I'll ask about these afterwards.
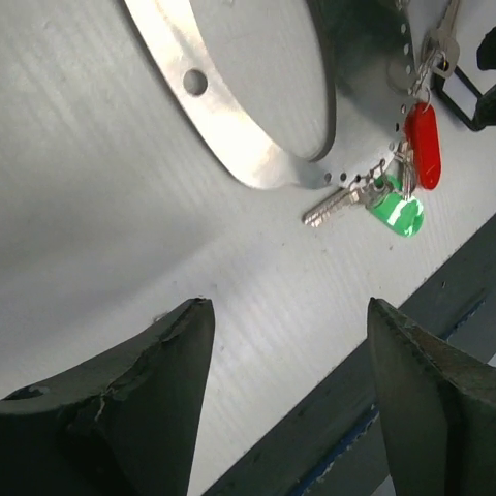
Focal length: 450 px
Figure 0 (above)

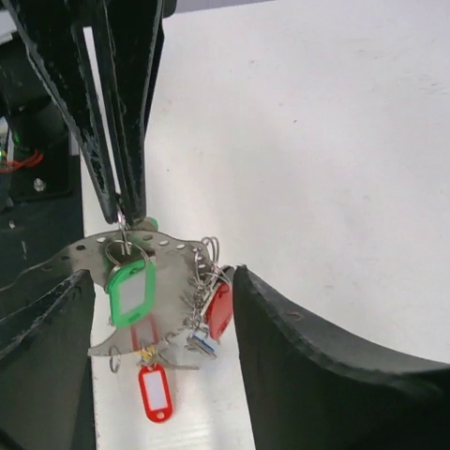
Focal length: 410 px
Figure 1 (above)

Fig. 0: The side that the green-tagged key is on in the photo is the right.
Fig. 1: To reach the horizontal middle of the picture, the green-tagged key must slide right.
